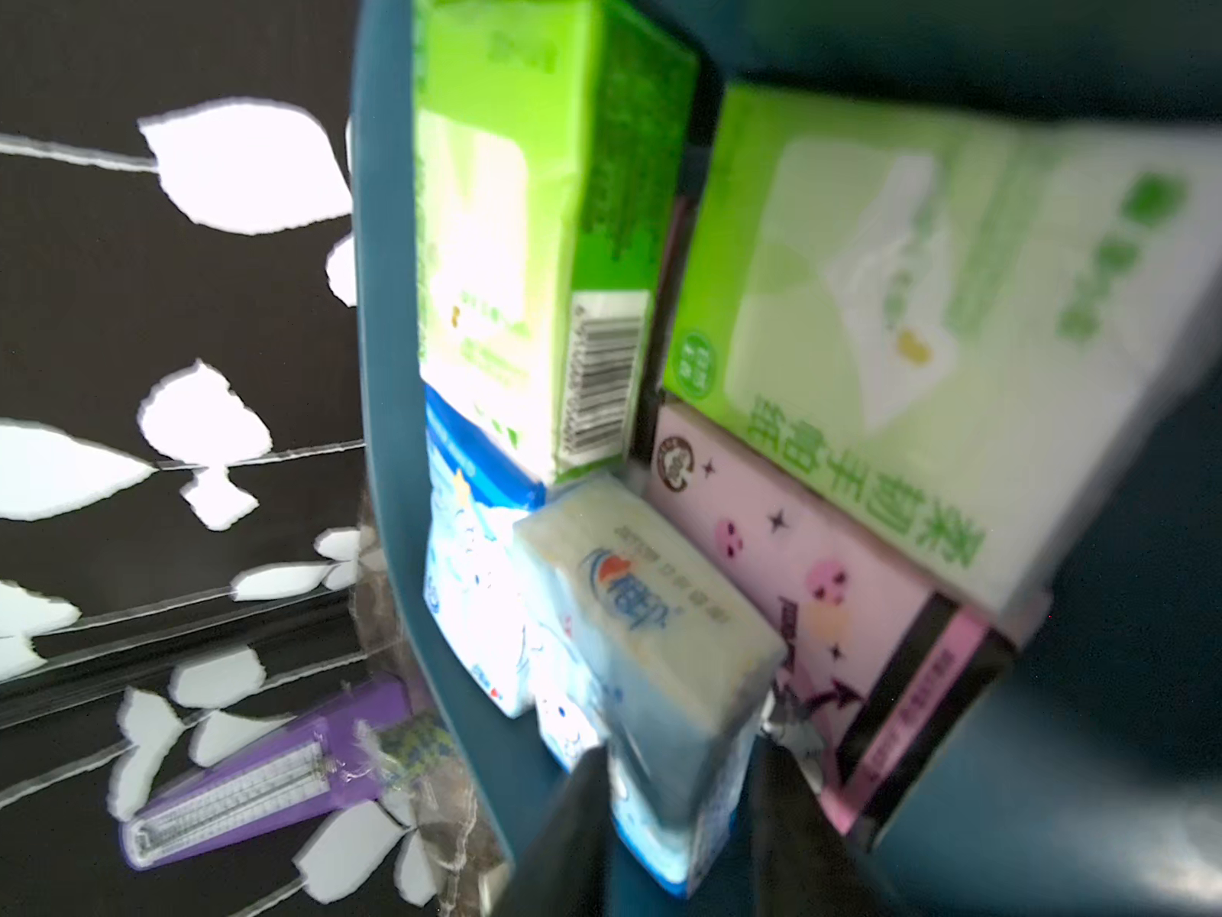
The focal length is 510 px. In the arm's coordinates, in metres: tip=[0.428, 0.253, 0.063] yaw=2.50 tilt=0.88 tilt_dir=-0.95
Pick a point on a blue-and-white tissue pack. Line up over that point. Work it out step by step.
Blue-and-white tissue pack: at (653, 635)
Going straight down, the gripper lands at: (682, 762)
Offset right in the picture: about 0.000 m
Offset up in the picture: about 0.027 m
Picture right, in the arm's axes = (cos(yaw), sin(yaw)) = (cos(2.50), sin(2.50)) = (-0.801, 0.598)
Picture up, in the arm's axes = (-sin(yaw), cos(yaw)) = (-0.598, -0.801)
Move = offset right * picture right + offset up * picture up = 0.000 * (-0.801, 0.598) + 0.027 * (-0.598, -0.801) = (-0.016, -0.022) m
New position = tip + move = (0.428, 0.253) + (-0.016, -0.022) = (0.412, 0.231) m
Length of the move = sqrt((-0.016)^2 + (-0.022)^2) = 0.027 m
Lined up before the move (within 0.02 m)? 0.027 >= 0.02, so no
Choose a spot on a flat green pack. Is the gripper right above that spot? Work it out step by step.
Flat green pack: at (945, 316)
Going straight down, the gripper lands at: (682, 762)
Offset right in the picture: about 0.032 m
Offset up in the picture: about 0.075 m
Picture right, in the arm's axes = (cos(yaw), sin(yaw)) = (cos(2.50), sin(2.50)) = (-0.801, 0.598)
Picture up, in the arm's axes = (-sin(yaw), cos(yaw)) = (-0.598, -0.801)
Move = offset right * picture right + offset up * picture up = 0.032 * (-0.801, 0.598) + 0.075 * (-0.598, -0.801) = (-0.070, -0.041) m
New position = tip + move = (0.428, 0.253) + (-0.070, -0.041) = (0.358, 0.212) m
Length of the move = sqrt((-0.070)^2 + (-0.041)^2) = 0.081 m
Lined up (within 0.02 m)? 0.081 >= 0.02, so no
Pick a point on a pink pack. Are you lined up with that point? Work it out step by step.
Pink pack: at (828, 587)
Going straight down, the gripper lands at: (682, 762)
Offset right in the picture: about 0.019 m
Offset up in the picture: about 0.035 m
Picture right, in the arm's axes = (cos(yaw), sin(yaw)) = (cos(2.50), sin(2.50)) = (-0.801, 0.598)
Picture up, in the arm's axes = (-sin(yaw), cos(yaw)) = (-0.598, -0.801)
Move = offset right * picture right + offset up * picture up = 0.019 * (-0.801, 0.598) + 0.035 * (-0.598, -0.801) = (-0.036, -0.017) m
New position = tip + move = (0.428, 0.253) + (-0.036, -0.017) = (0.392, 0.236) m
Length of the move = sqrt((-0.036)^2 + (-0.017)^2) = 0.040 m
Lined up (within 0.02 m)? 0.040 >= 0.02, so no
